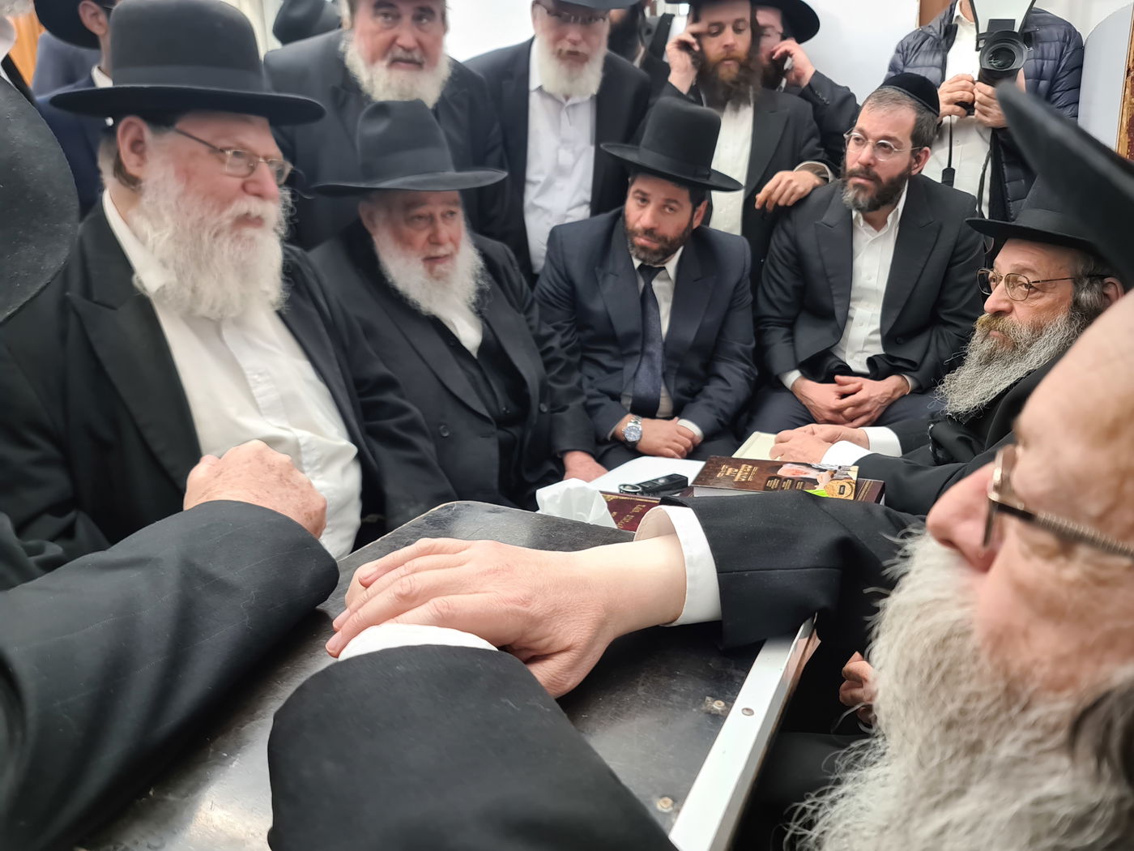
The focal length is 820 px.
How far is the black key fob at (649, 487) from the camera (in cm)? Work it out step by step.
Edges: (620, 493), (688, 479)
Physical size ≈ 11.4 cm
Apparent size = √((688 - 620)² + (493 - 479)²) = 69 px
Depth = focal length · physical size / apparent size = 820 · 11.4 / 69 = 135.5 cm
